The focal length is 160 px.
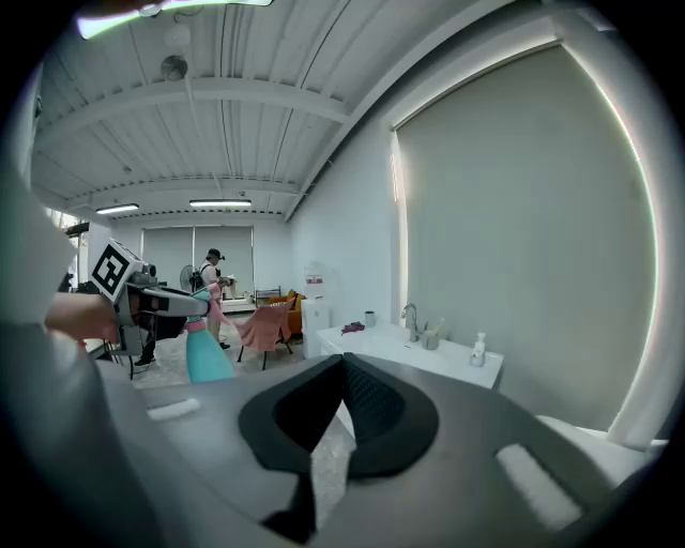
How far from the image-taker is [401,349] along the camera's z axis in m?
0.870

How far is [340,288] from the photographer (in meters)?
1.868

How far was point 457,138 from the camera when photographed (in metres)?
0.755

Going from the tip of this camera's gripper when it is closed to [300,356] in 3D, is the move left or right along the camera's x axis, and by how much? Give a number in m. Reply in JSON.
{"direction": "left", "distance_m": 0.590}

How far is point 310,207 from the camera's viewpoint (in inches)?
109.52

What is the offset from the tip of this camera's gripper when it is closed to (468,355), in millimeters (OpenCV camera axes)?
(643, 372, 545)

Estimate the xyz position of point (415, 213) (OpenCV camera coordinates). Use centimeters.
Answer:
(55.2, -44.7, 113.3)

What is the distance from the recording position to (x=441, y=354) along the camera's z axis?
747 millimetres

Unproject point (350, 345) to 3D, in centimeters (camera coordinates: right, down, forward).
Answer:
(4.6, 45.6, 96.4)

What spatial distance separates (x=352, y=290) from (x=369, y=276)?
0.325 m

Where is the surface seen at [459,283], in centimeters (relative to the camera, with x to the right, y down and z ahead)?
(71.2, 6.6, 86.7)

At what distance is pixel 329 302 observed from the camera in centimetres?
201.6

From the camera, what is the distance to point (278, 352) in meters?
2.166

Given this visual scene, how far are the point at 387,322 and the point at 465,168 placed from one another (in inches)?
47.05

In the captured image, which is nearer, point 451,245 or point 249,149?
point 451,245

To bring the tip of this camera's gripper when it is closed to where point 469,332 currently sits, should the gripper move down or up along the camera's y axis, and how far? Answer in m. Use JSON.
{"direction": "down", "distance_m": 0.307}

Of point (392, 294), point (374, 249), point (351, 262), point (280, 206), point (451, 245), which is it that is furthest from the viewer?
point (280, 206)

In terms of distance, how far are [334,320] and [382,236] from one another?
49.98 inches

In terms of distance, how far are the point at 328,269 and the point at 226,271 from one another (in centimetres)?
358.9

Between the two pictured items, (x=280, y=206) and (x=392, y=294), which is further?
(x=280, y=206)

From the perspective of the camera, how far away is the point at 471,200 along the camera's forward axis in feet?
2.517

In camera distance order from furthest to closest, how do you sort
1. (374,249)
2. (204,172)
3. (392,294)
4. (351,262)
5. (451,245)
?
(204,172) → (351,262) → (374,249) → (392,294) → (451,245)

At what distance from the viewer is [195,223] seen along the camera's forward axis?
11.205ft

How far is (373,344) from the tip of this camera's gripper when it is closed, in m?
0.968

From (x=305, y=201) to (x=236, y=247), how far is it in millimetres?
2551

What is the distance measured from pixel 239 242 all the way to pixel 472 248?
16.396 feet

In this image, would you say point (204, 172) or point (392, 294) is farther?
point (204, 172)
